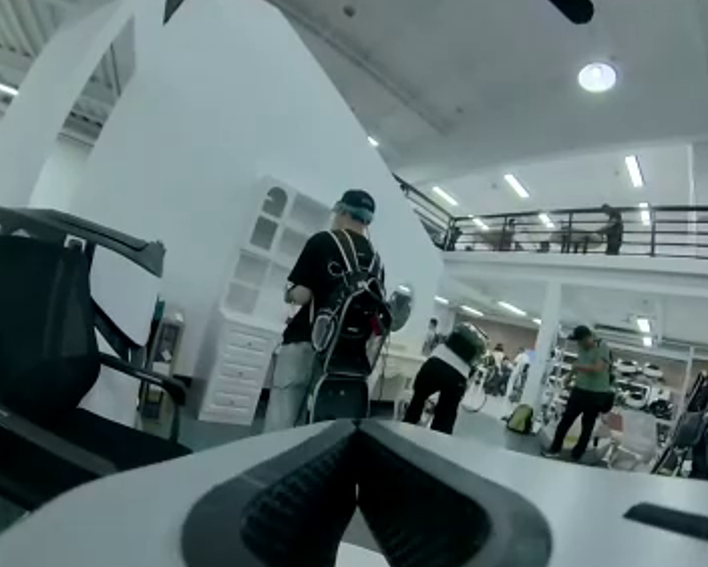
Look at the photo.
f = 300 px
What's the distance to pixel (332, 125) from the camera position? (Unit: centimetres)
~281.9 cm
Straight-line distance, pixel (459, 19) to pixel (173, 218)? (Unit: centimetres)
~532.1 cm
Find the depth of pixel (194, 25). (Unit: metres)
~1.934 m
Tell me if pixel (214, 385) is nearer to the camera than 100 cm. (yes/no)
No
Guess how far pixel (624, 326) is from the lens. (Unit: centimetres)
~475.8 cm
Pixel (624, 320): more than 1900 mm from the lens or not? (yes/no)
Yes
